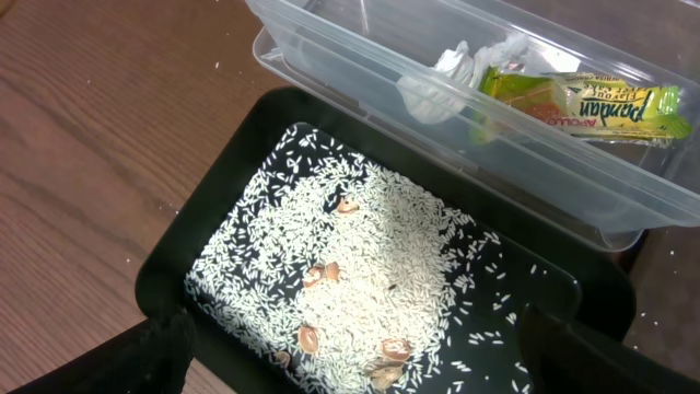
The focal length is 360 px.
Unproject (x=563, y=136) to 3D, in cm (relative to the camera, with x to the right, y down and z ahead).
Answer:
(9.7, -2.8, 16.2)

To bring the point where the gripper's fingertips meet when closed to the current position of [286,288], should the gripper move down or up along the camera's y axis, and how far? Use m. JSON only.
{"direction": "down", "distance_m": 0.033}

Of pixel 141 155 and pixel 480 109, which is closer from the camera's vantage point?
pixel 480 109

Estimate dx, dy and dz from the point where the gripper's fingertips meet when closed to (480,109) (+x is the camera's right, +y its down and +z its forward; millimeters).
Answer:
(64, -77, 81)

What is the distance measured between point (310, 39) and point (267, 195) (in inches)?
4.72

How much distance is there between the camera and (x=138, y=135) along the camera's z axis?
12.38 inches

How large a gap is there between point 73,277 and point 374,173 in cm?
26.3

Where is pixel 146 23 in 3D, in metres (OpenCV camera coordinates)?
(-0.202, -0.170, 0.343)

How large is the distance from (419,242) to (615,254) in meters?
0.128

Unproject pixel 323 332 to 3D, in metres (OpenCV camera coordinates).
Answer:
(-0.021, 0.095, 0.251)

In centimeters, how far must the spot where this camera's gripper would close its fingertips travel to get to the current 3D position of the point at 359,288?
16.2

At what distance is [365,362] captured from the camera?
0.242 metres

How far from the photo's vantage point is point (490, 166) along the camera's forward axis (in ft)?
0.803

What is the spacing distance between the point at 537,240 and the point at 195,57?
12.72 inches

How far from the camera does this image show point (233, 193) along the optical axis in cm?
27.6

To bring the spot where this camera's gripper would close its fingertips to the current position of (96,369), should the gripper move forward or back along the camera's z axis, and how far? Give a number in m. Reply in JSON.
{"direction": "back", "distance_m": 0.032}

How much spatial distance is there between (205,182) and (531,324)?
225 mm

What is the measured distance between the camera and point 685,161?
0.782 ft

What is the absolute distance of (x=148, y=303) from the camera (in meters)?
0.240

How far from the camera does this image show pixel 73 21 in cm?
35.7

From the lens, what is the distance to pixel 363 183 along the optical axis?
27.2 cm

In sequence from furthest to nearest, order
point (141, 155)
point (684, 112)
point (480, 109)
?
1. point (141, 155)
2. point (684, 112)
3. point (480, 109)

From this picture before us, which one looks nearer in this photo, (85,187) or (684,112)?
(684,112)

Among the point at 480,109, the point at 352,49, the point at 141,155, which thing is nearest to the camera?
the point at 480,109

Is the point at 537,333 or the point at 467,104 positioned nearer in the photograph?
the point at 537,333

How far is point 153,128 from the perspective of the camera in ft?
1.030

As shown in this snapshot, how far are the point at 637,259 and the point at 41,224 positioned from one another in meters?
0.470
